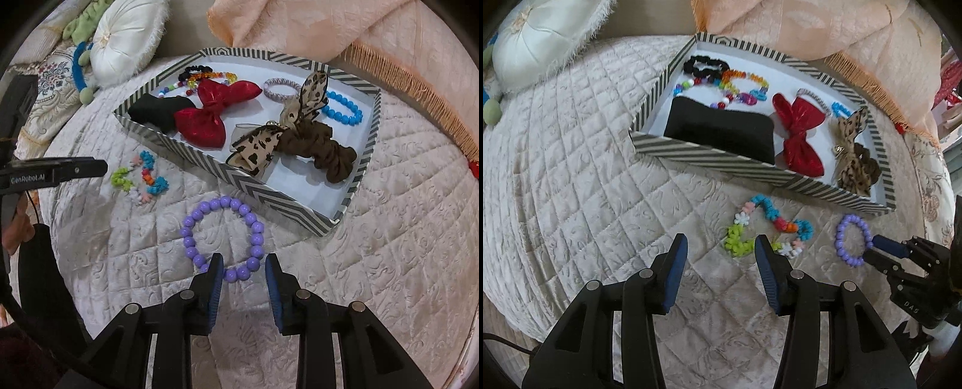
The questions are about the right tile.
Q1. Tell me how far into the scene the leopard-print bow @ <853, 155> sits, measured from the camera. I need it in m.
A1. 0.194

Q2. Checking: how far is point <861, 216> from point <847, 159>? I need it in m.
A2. 0.078

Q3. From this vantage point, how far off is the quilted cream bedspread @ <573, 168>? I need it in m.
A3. 0.150

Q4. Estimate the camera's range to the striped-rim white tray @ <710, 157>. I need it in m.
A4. 0.151

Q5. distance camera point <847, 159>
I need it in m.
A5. 0.194

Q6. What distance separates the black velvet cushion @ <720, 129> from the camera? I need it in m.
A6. 0.153

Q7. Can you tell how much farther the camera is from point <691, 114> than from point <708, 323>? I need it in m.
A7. 0.023

